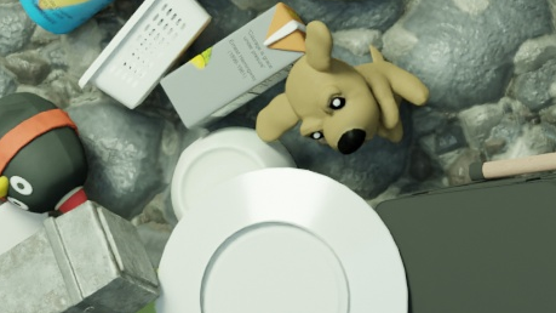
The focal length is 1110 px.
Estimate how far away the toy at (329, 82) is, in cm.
90.6
